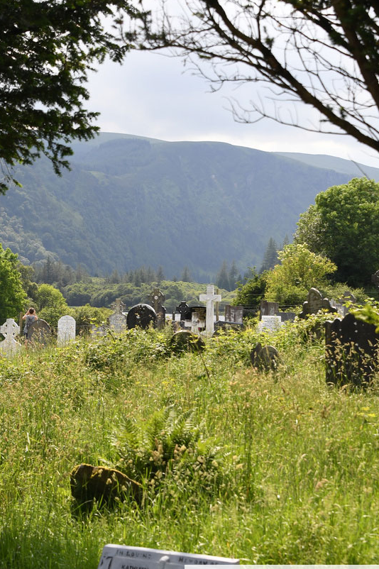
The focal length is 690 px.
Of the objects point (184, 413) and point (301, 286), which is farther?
point (301, 286)

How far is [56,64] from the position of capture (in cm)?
622

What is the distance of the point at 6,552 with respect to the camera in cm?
451

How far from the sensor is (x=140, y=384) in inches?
339

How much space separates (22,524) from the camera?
4871mm

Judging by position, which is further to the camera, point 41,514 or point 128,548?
point 41,514

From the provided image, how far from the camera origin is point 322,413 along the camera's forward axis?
6.36 meters

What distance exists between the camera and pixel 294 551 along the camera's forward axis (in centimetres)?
410

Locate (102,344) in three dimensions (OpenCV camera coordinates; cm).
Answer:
(-148, 102, 1171)

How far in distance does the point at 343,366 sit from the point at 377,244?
107ft

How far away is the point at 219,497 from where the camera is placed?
503 cm

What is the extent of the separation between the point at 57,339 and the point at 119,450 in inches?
401

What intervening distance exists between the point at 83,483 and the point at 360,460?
222 centimetres

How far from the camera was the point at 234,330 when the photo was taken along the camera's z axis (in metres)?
13.6

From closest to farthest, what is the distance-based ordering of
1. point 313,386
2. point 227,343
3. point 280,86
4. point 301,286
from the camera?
point 280,86 < point 313,386 < point 227,343 < point 301,286

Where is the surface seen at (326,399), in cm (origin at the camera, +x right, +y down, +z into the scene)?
(142, 119, 727)

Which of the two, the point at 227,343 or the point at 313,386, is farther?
the point at 227,343

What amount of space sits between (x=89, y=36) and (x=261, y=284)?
105ft

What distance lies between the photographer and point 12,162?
22.0 ft

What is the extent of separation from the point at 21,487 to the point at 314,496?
245 centimetres

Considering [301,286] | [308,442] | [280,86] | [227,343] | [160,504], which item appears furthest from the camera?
[301,286]

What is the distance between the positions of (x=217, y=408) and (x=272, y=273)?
3052cm

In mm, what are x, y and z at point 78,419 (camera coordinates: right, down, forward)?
(-1167, 1417, 7261)
